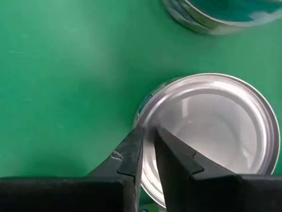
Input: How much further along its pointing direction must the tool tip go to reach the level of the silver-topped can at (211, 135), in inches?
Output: around 0.7 inches
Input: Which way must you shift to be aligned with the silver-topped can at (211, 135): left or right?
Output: right
